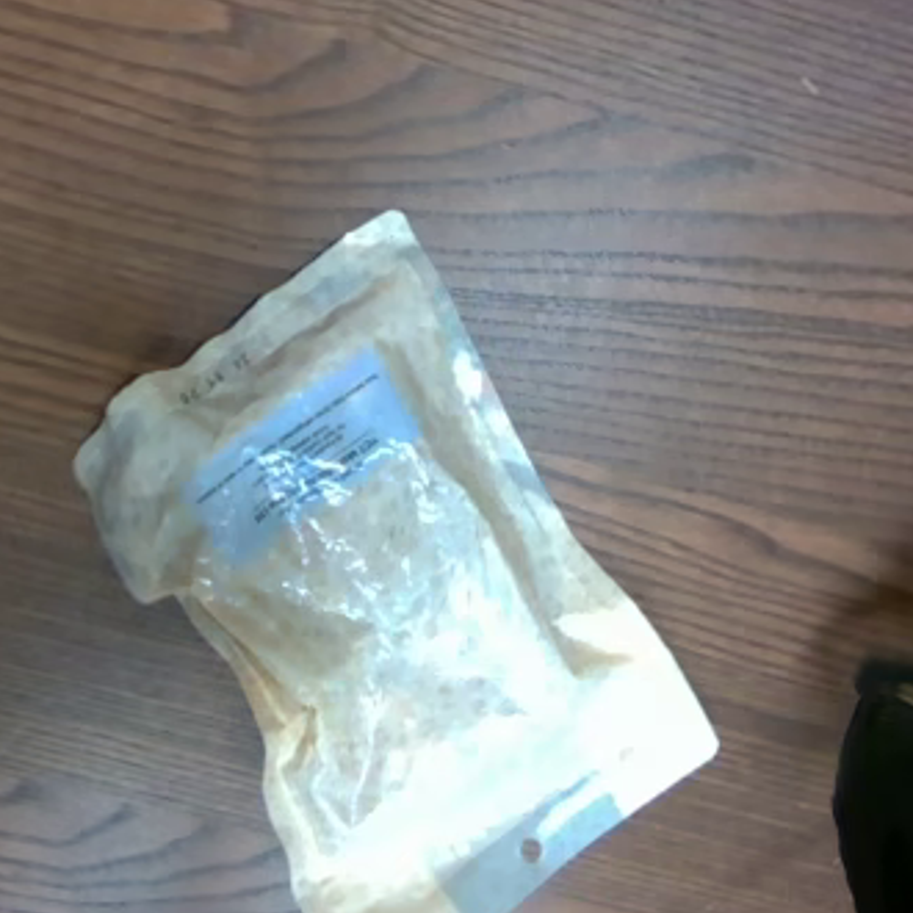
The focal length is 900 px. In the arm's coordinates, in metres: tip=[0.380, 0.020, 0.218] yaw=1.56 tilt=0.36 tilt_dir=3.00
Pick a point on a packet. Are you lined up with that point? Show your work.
Packet: at (305, 471)
Going straight down, the gripper lands at: (317, 478)
Offset right in the picture ≈ -0.004 m
Offset up in the picture ≈ 0.002 m
Picture right, in the arm's axes = (cos(yaw), sin(yaw)) = (cos(1.56), sin(1.56)) = (0.011, 1.000)
Picture up, in the arm's axes = (-sin(yaw), cos(yaw)) = (-1.000, 0.011)
Move = offset right × picture right + offset up × picture up = -0.004 × (0.011, 1.000) + 0.002 × (-1.000, 0.011) = (-0.002, -0.004) m
Goal = tip + move = (0.380, 0.020) + (-0.002, -0.004) = (0.378, 0.016) m
Distance to move = √((-0.002)² + (-0.004)²) = 0.004 m
Lined up (within 0.02 m)? 0.004 < 0.02, so yes
